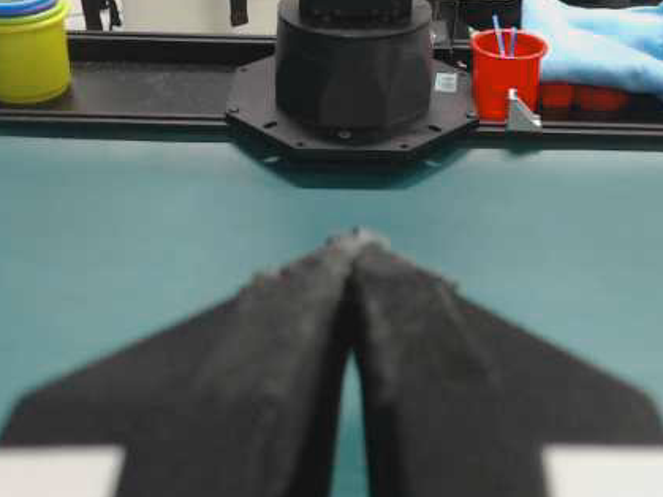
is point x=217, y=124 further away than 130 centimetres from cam nope
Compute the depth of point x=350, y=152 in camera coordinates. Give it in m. About 0.765 metres from the camera.
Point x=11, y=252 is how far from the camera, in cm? I'd say 69.1 centimetres.
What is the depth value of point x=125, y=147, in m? Point x=125, y=147 sits about 0.837 metres away.
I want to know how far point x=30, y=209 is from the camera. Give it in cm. 74.4 centimetres from the camera.
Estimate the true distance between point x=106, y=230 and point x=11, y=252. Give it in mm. 66 millimetres or so.
